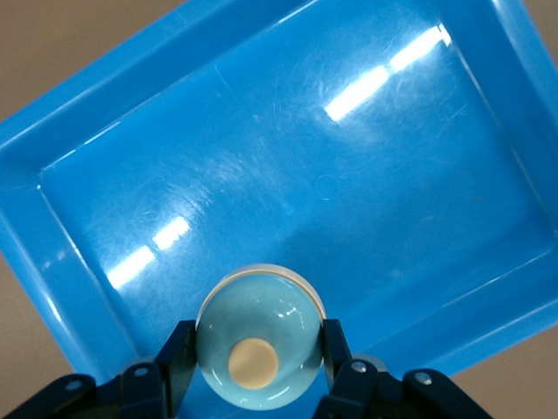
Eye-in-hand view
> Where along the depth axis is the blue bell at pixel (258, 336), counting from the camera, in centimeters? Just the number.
13.4
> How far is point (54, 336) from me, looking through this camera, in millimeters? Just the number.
207
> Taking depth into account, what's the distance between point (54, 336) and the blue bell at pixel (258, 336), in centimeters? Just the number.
15.1
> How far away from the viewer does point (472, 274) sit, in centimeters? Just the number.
22.1
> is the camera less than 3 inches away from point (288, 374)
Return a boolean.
false
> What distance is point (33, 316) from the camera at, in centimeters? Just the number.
24.2
